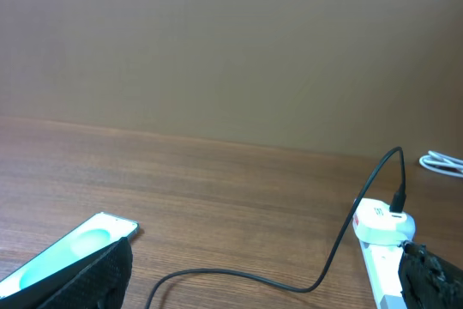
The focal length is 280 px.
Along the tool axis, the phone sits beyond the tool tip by 200 millimetres.
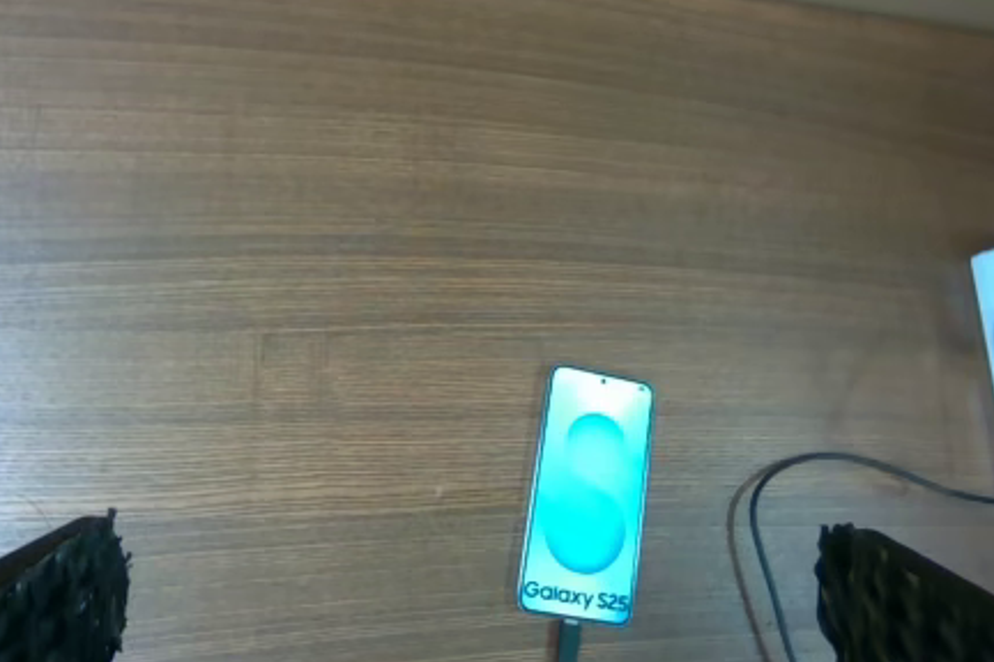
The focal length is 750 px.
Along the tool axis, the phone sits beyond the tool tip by 286 millimetres.
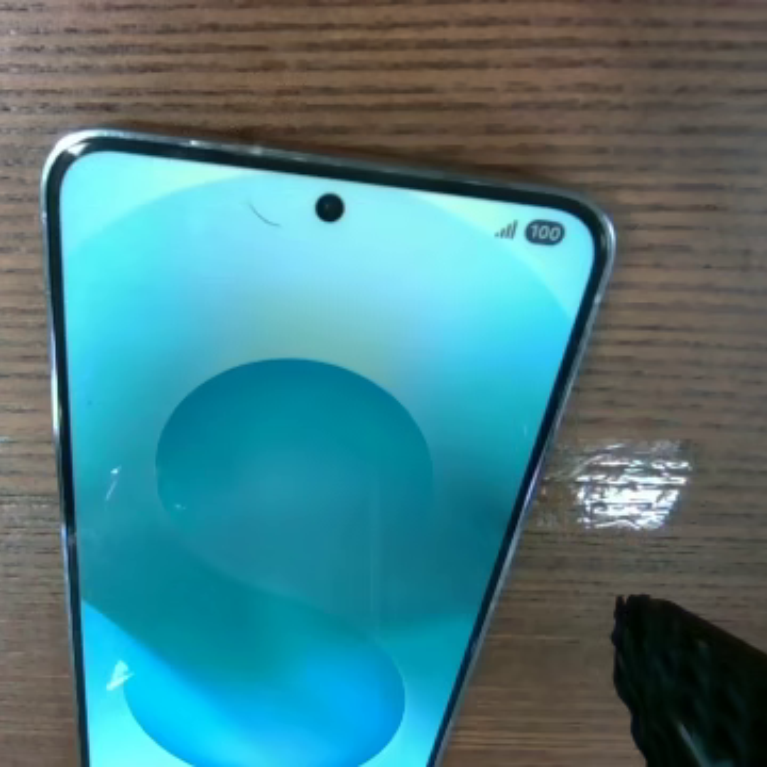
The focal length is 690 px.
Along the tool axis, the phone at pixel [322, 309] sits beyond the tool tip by 16 millimetres.
